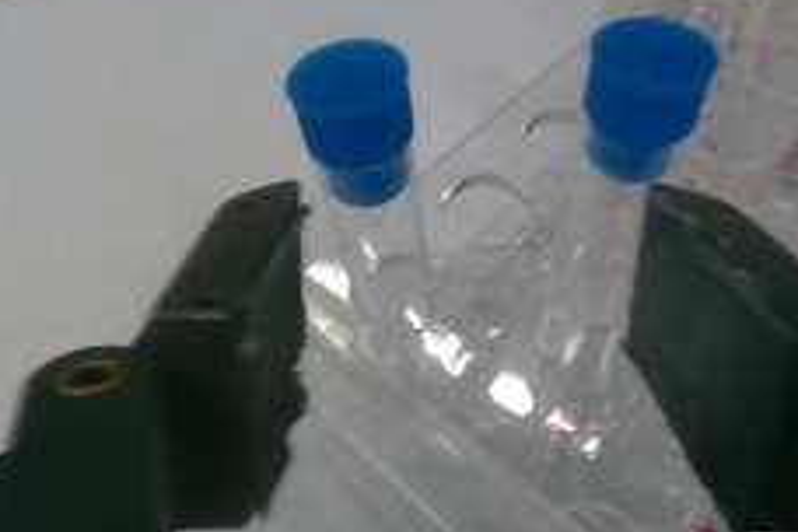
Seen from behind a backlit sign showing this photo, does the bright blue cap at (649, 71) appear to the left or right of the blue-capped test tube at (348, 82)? Left
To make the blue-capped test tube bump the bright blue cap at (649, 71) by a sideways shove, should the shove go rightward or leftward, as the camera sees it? Rightward
